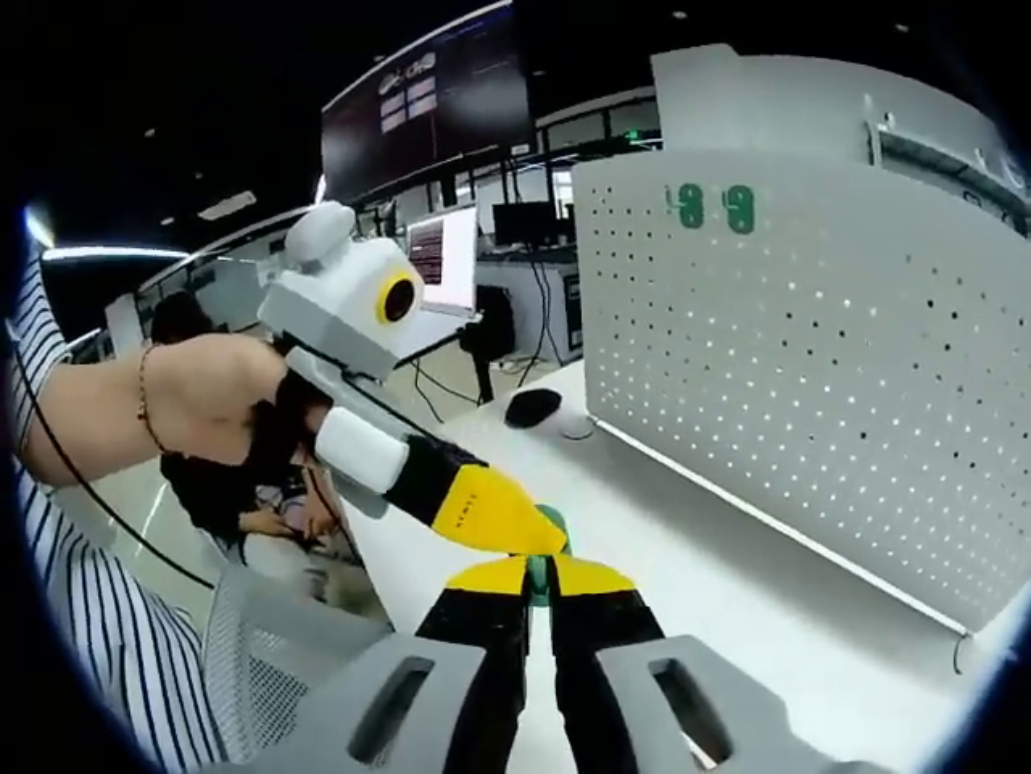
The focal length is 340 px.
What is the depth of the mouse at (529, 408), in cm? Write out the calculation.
Real span: about 8.0 cm
Opposite edges: (508, 408), (556, 408)
Span in the image = 556 - 508 = 48 px
Depth = focal length * real span / span in the image = 340 * 8.0 / 48 = 56.7 cm
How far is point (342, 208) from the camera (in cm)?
12.7
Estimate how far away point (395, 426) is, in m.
0.111
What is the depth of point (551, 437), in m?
0.507
